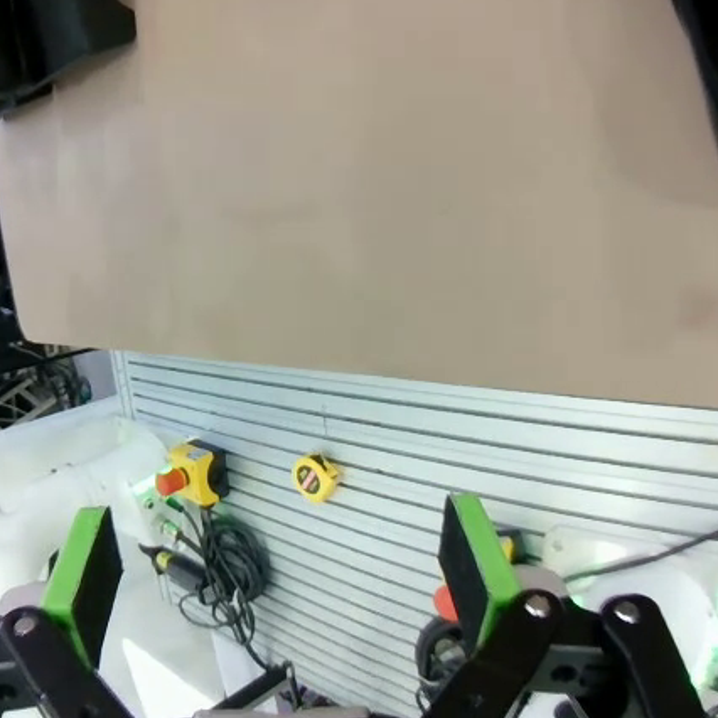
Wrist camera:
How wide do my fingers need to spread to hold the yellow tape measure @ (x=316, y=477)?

6.0 centimetres

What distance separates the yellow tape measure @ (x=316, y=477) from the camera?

76.0 centimetres

